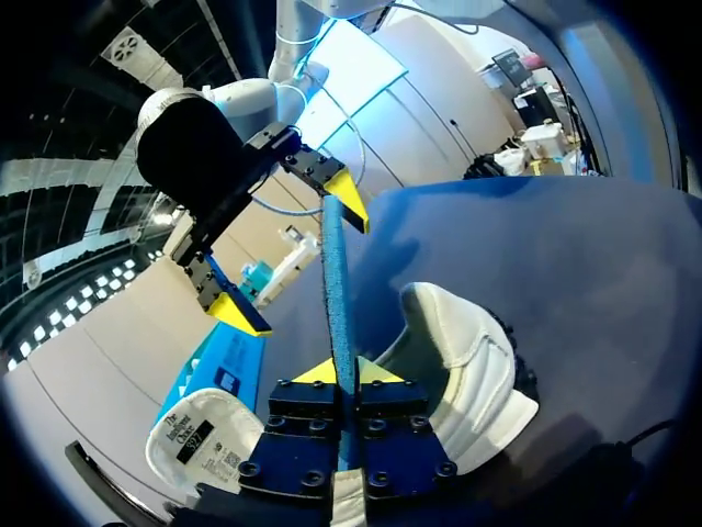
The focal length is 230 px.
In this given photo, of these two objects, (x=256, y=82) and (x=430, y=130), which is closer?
(x=256, y=82)

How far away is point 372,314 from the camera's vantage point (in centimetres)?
34.7

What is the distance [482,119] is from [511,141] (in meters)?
0.42

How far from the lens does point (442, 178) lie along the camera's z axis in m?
2.05

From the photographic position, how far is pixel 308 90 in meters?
0.45

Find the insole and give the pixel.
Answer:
[333,289]

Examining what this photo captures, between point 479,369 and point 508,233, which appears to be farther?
point 508,233

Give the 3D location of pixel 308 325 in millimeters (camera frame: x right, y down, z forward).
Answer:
(-87, 123, 486)

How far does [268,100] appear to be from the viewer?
0.24 m

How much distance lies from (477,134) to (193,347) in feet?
12.46

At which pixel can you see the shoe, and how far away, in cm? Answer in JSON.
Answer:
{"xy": [465, 368], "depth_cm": 8.5}

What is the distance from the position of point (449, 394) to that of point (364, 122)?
86.08 inches

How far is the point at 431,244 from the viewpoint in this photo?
0.37 meters

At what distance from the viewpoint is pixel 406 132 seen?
6.085ft

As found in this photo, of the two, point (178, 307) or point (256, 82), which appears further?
point (178, 307)

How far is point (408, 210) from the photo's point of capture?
21.95 inches

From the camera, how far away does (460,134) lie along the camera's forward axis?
1.90 m

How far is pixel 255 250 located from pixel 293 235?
0.60 metres

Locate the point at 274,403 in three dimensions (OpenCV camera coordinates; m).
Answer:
(-0.027, 0.048, 0.070)
